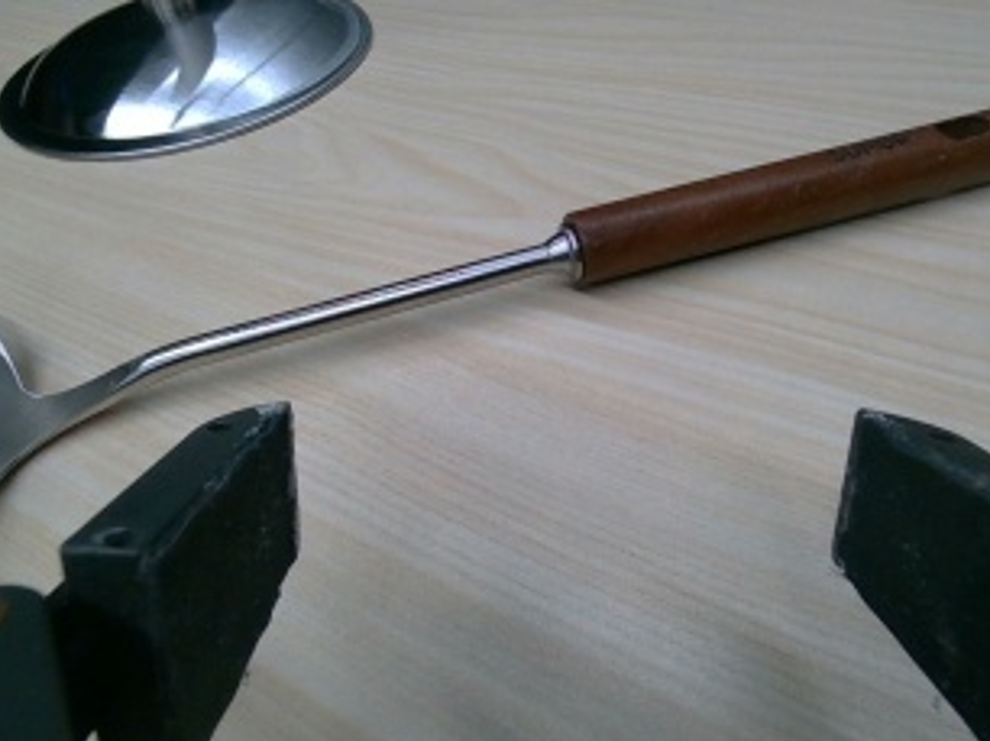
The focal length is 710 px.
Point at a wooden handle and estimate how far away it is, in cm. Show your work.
Position in the image: (661, 228)
Endpoints: (796, 159), (813, 225)
Apparent span = √((813 − 796)² + (225 − 159)²) = 68 px
Physical span ≈ 1.7 cm
Distance = focal length × physical span ÷ apparent span = 710 × 1.7 ÷ 68 = 17.8 cm
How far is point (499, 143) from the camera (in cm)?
22.5
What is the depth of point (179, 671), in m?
0.065
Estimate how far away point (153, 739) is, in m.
0.065
